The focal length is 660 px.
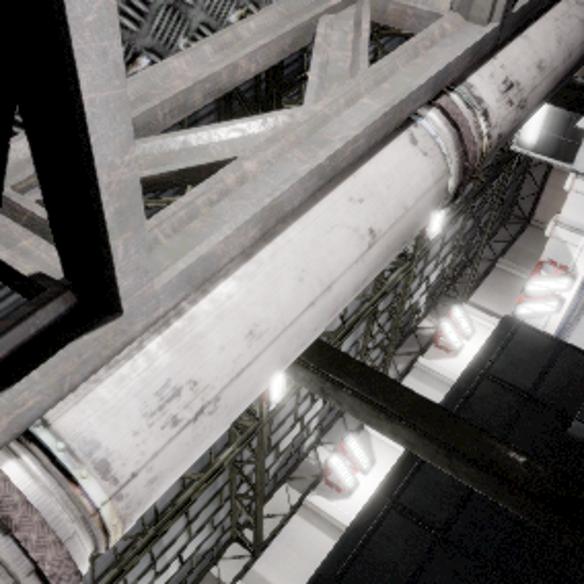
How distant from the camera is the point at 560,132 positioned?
31921 millimetres

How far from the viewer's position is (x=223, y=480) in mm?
18641

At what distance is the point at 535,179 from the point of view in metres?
33.8

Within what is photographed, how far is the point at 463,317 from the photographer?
28.9 m

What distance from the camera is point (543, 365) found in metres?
15.0

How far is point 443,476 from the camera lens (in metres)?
12.8

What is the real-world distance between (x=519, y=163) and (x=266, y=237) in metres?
32.1

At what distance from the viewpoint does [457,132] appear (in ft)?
8.21

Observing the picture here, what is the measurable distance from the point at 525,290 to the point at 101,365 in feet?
70.9

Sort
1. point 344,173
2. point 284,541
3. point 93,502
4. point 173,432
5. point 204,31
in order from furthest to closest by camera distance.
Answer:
point 284,541 → point 204,31 → point 344,173 → point 173,432 → point 93,502

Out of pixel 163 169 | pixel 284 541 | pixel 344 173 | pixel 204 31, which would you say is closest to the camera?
pixel 163 169

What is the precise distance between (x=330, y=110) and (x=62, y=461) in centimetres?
138

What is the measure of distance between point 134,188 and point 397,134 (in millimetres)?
1294

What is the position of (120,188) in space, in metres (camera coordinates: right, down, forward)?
(-0.33, -0.20, 1.26)

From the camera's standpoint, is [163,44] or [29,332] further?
[163,44]

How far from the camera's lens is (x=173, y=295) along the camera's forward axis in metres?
1.57

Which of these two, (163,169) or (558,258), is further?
(558,258)

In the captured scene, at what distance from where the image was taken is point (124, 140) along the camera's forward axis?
1211 mm

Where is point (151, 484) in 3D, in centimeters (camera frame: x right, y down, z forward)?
(-34, 47, 154)

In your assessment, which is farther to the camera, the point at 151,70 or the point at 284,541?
the point at 284,541

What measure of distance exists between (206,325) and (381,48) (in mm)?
13065

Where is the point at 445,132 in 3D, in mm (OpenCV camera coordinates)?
(542, -566, 2478)

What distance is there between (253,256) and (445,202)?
1.08 metres
